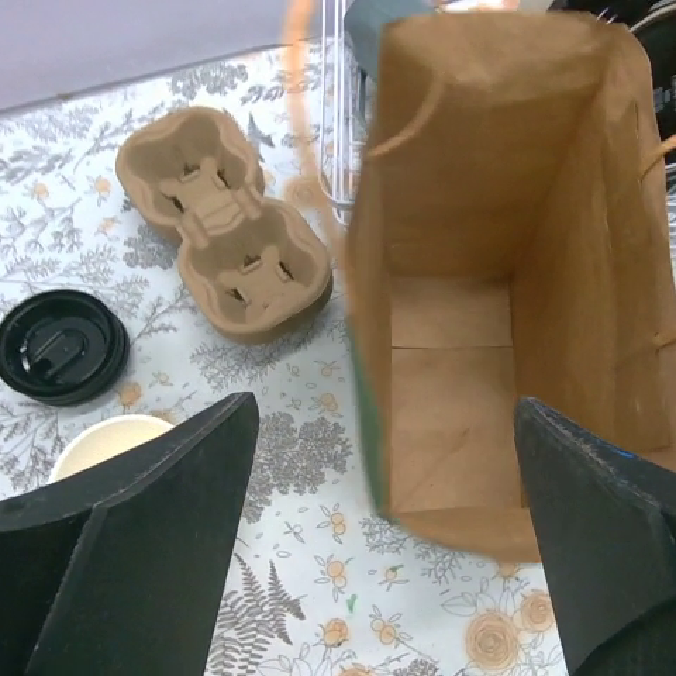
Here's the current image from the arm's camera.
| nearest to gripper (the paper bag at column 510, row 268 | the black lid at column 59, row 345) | paper bag |
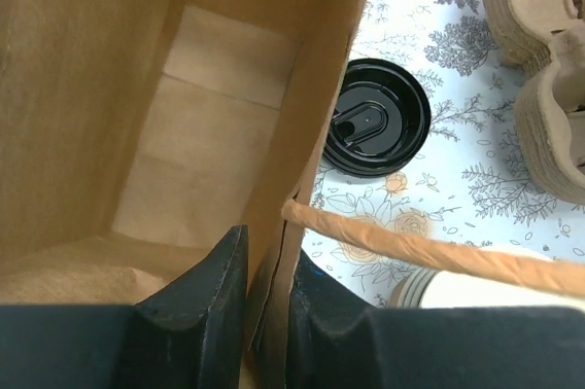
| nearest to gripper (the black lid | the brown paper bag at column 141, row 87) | brown paper bag |
